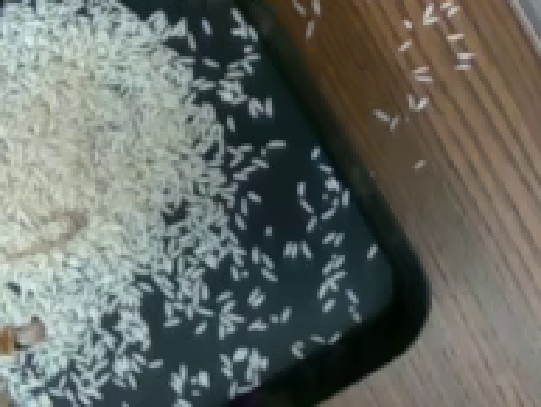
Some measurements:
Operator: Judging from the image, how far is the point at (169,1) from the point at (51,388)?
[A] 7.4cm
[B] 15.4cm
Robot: B
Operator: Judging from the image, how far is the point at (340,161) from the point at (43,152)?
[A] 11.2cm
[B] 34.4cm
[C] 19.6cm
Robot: A
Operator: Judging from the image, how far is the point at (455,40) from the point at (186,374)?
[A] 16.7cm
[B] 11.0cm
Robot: A
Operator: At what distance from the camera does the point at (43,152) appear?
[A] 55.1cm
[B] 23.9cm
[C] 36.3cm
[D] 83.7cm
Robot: C
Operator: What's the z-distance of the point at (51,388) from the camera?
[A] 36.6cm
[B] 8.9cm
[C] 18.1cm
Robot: A
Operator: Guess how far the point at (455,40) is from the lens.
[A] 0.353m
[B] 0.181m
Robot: A
